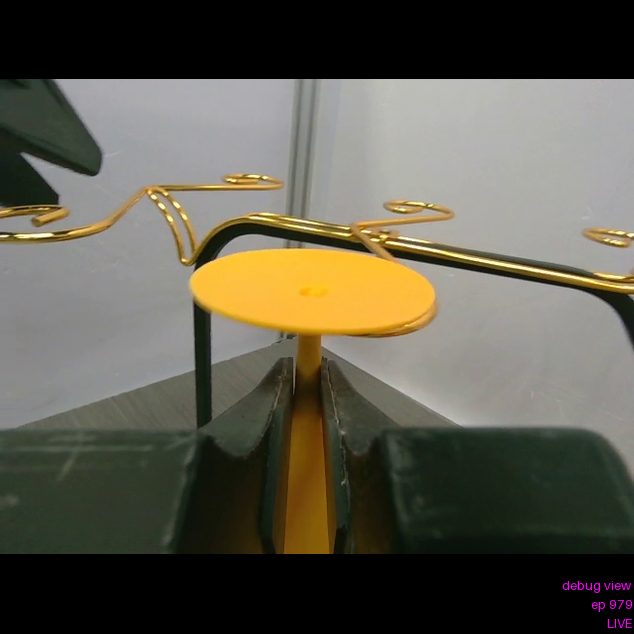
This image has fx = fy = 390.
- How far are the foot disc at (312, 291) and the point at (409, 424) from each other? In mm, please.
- Best guess: 449 mm.
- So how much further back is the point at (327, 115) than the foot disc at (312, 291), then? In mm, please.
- Just about 488 mm.
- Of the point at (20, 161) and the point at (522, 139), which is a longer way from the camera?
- The point at (522, 139) is the more distant one.
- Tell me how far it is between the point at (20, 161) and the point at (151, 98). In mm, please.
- Estimated: 327 mm.
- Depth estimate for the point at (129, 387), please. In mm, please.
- 580 mm, roughly.
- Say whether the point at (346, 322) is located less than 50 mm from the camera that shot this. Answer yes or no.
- No.
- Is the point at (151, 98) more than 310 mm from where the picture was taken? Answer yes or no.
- Yes.
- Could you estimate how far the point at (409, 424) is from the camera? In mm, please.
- Approximately 517 mm.
